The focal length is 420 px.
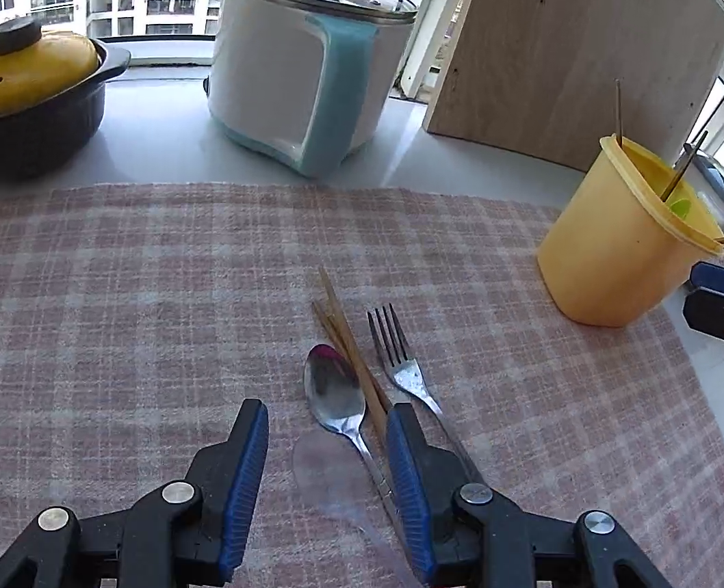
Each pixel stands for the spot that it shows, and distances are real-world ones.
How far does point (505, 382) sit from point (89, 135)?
1.281 ft

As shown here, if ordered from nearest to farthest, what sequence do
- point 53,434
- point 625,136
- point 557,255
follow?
point 53,434 → point 557,255 → point 625,136

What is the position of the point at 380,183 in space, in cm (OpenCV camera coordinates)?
(1.8, -10.0, 37.4)

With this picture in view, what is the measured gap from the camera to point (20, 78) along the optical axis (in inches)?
7.76

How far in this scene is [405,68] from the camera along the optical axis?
19.49 inches

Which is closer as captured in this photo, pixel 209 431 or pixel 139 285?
pixel 209 431

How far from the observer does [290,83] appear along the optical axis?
0.28 m

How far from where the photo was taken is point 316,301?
0.879 feet

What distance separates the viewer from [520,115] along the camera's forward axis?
0.48m

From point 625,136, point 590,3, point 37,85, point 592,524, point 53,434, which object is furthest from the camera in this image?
point 625,136

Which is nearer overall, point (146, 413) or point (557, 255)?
point (146, 413)

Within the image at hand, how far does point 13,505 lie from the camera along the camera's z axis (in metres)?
0.14

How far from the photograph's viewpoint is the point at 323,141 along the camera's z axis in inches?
11.22

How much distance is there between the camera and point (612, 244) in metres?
0.28

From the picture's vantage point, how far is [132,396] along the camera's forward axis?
196 millimetres

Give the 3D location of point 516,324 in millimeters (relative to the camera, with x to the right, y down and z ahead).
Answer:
(123, 23, 319)

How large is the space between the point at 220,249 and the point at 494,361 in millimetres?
207

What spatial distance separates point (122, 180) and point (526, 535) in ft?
1.11

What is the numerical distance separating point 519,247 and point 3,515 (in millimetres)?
441

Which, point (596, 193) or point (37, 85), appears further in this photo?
point (596, 193)

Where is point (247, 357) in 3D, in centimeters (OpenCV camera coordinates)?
(-6.5, 3.7, 23.3)

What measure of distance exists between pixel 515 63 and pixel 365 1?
23.6cm

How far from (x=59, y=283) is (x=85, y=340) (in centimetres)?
4.9
